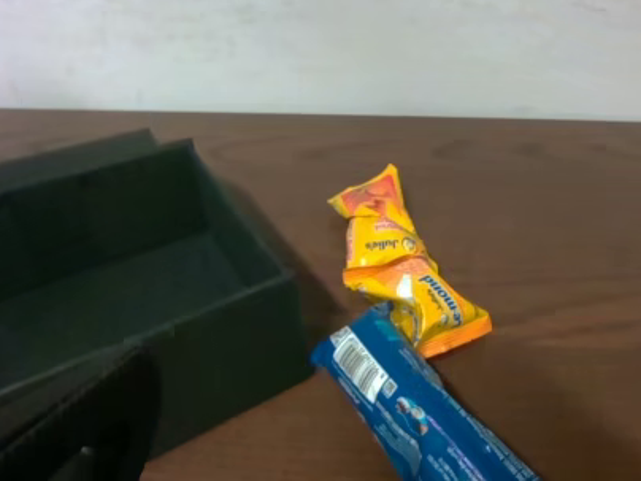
Viewed through the wrist-mounted camera, the blue packet at pixel (440, 443) is displaced vertically from the gripper's boresight by 11.6 centimeters down.
Measured against the claw, the blue packet at pixel (440, 443) lies right.
Right now, the yellow-orange packet at pixel (391, 273) is 22.5 centimeters from the gripper tips.
